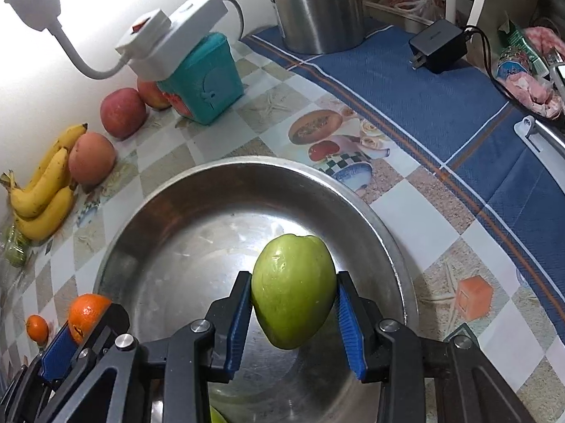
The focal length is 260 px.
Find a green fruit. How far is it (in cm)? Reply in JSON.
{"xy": [293, 284], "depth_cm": 9.9}
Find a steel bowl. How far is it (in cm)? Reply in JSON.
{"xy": [295, 408], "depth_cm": 12.6}
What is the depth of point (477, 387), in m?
0.046
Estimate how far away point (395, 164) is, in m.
0.189
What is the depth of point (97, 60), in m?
0.266
